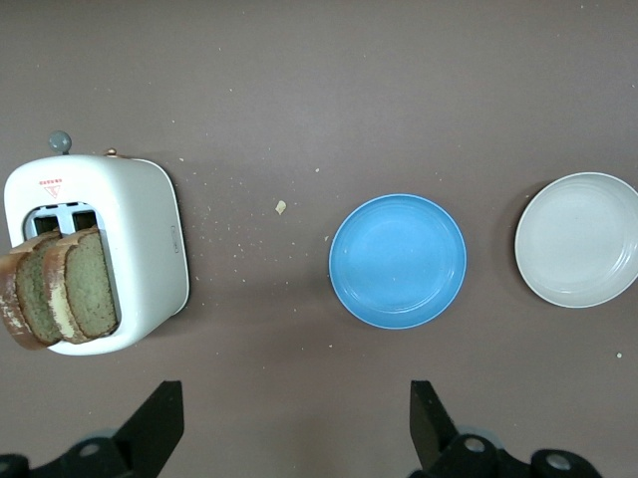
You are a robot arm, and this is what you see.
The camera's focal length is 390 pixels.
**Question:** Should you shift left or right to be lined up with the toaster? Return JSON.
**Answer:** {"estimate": "left"}

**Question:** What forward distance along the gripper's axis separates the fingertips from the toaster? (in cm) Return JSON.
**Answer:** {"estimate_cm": 24.7}

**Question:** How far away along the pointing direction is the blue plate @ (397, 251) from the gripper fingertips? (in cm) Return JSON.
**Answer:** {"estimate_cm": 40.9}

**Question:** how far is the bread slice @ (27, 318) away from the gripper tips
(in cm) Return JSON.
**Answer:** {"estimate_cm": 32.4}

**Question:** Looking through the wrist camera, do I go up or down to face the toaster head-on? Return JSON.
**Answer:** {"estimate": "up"}

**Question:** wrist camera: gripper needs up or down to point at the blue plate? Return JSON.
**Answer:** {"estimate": "up"}

